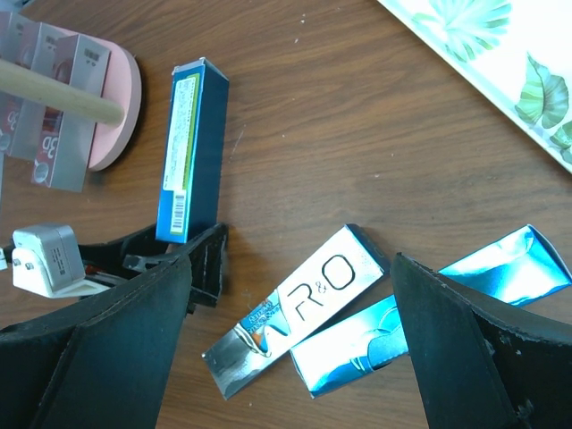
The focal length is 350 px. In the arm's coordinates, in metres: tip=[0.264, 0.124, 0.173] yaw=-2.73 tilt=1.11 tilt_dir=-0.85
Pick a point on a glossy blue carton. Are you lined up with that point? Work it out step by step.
Glossy blue carton: at (519, 268)
Going straight down, the gripper lands at: (377, 266)
Gap right in the picture ≈ 0.087 m
Gap up in the picture ≈ -0.002 m
Picture right, in the arm's axes = (cos(yaw), sin(yaw)) = (cos(-2.73), sin(-2.73)) = (-0.916, -0.400)
Picture up, in the arm's axes = (-sin(yaw), cos(yaw)) = (0.400, -0.916)
Move = gap right * picture right + gap up * picture up = 0.087 * (-0.916, -0.400) + (-0.002) * (0.400, -0.916) = (-0.080, -0.033) m
Target = tip + move = (0.264, 0.124) + (-0.080, -0.033) = (0.184, 0.091) m
Distance to move = sqrt((-0.080)^2 + (-0.033)^2) = 0.087 m
Lined up (within 0.02 m)? 0.087 >= 0.02, so no
